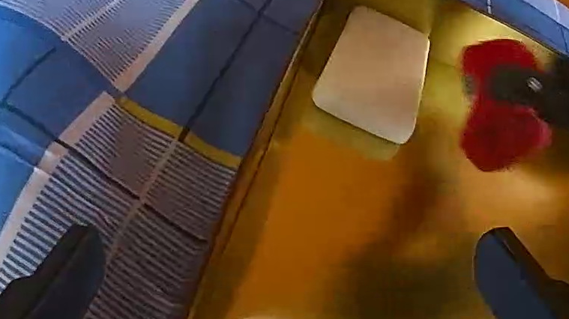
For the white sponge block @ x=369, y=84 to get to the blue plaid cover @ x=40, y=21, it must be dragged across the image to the left.
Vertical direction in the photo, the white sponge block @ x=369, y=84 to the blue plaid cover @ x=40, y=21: up.
